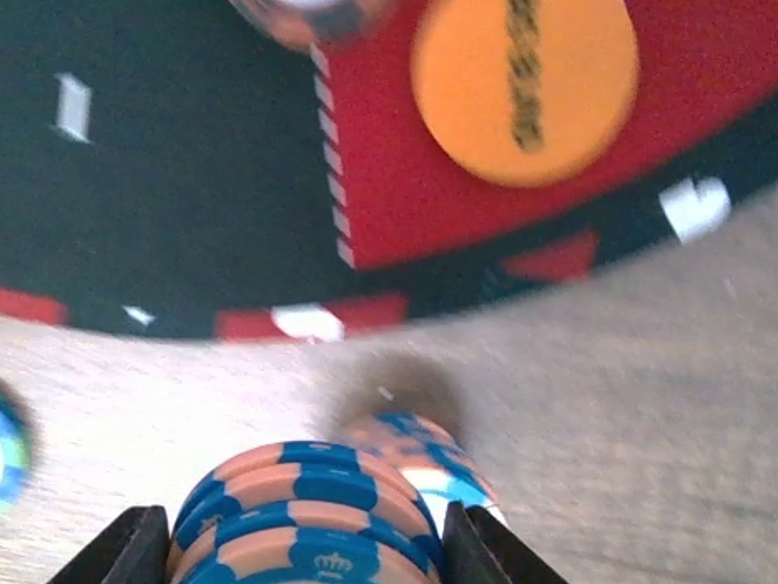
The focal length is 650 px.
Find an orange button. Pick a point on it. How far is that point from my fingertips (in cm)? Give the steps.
Where the fingertips would meet: pixel (305, 545), depth ≈ 9.5 cm
Orange button: pixel (524, 54), depth ≈ 14.3 cm
Forward = object depth − fingertip depth = 14.3 − 9.5 = 4.8 cm
Right of the fingertips ≈ 4.9 cm
Down from the fingertips ≈ -9.1 cm
Distance = √(forward² + right² + down²) = √(4.8² + 4.9² + (-9.1)²) = 11.4 cm
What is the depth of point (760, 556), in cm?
17.5
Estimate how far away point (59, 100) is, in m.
0.15
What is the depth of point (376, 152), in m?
0.15
